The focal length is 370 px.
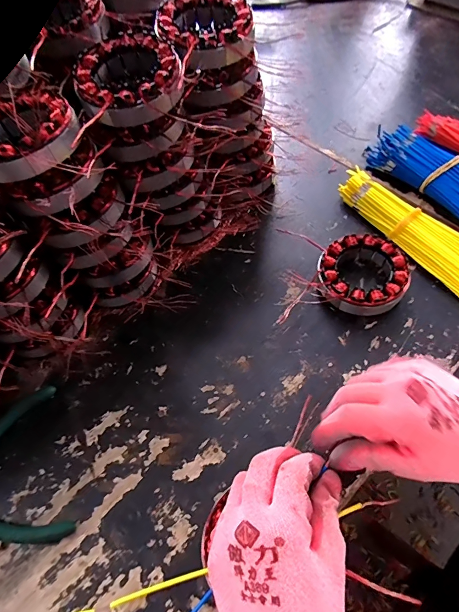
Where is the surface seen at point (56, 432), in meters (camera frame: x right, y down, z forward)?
(-0.161, 0.117, 0.340)

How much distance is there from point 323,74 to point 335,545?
647mm

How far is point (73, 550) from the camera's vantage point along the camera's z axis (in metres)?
0.288

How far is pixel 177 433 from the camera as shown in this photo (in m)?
0.329

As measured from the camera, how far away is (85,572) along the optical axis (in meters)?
0.279

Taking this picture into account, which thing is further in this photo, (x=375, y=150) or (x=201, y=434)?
(x=375, y=150)

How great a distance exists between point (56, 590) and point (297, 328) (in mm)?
292

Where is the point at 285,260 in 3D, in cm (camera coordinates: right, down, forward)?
(6.4, -5.3, 42.0)

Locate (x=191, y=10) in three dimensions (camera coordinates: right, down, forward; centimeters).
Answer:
(-3.6, -27.6, 34.3)

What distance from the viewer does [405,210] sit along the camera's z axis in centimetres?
41.0

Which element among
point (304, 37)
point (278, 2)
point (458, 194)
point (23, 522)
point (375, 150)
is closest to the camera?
point (23, 522)

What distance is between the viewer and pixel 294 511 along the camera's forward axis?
213 millimetres

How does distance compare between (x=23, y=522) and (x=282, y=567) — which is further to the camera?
(x=23, y=522)

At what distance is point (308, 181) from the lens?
0.480 metres

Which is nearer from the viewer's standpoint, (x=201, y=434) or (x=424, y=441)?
(x=424, y=441)

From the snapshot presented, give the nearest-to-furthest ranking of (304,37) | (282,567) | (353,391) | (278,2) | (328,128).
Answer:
1. (282,567)
2. (353,391)
3. (328,128)
4. (304,37)
5. (278,2)

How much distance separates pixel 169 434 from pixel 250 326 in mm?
132

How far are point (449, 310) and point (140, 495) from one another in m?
0.339

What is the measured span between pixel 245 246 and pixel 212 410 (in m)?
0.195

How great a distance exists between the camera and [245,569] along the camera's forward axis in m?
0.206

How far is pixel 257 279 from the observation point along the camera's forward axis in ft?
1.347

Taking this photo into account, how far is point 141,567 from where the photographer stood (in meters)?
0.277

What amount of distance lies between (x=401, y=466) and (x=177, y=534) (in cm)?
17.6
